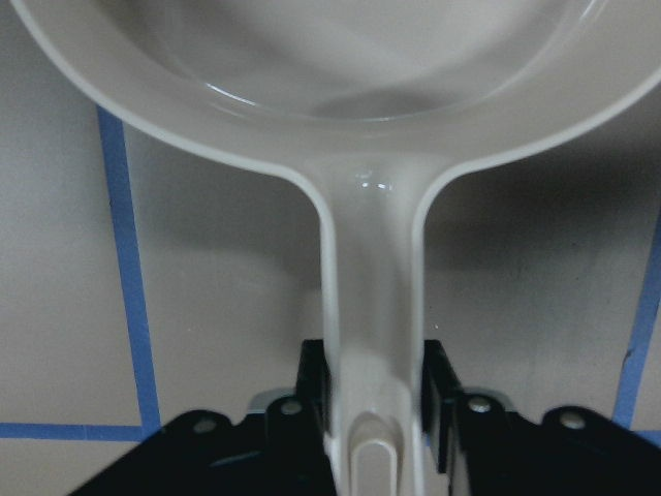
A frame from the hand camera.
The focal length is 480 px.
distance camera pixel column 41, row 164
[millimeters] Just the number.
202
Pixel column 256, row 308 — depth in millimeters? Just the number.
222
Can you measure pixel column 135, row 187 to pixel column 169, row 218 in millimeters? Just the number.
19
